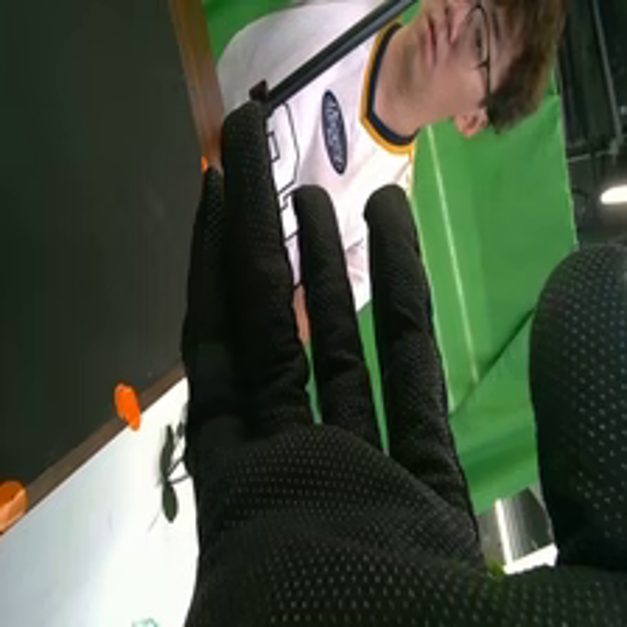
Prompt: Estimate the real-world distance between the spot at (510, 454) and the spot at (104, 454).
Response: 153.2 cm

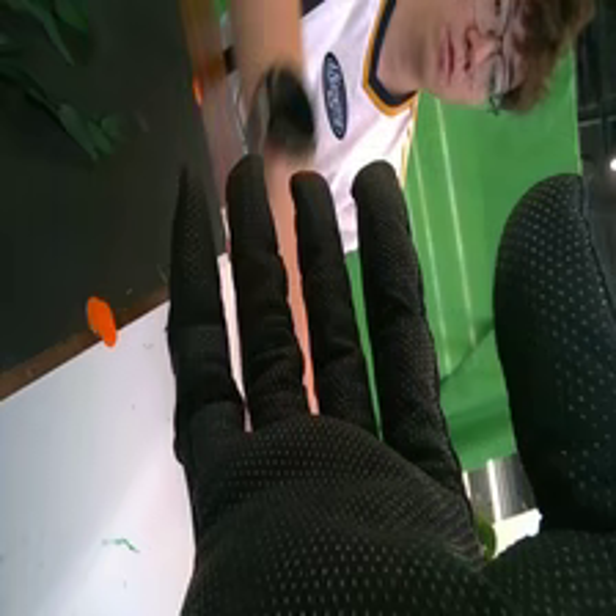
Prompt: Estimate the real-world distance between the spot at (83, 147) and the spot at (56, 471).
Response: 11.5 cm

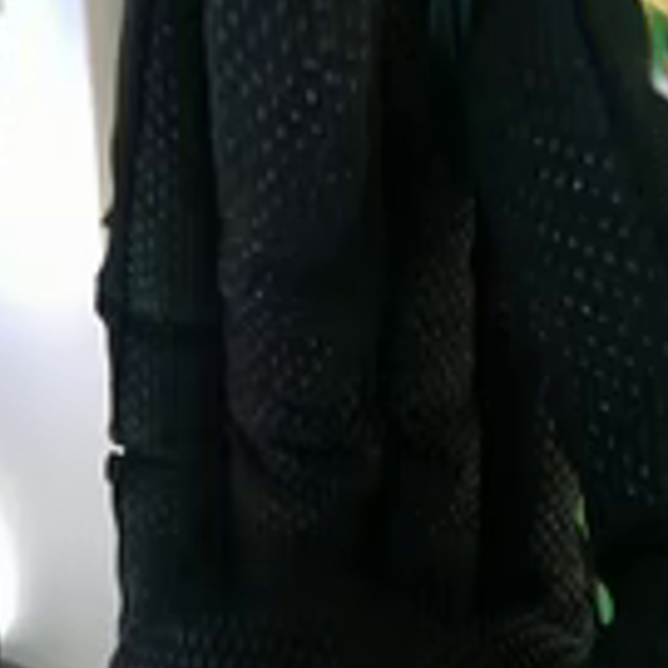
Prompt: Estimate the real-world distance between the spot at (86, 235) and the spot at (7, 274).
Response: 49.8 cm

